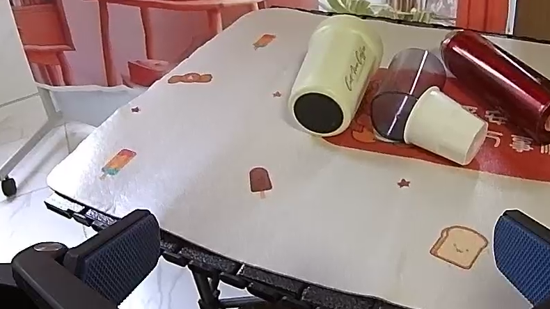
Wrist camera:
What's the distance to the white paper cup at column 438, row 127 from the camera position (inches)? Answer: roughly 19.1 inches
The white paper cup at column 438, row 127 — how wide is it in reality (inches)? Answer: roughly 2.1 inches
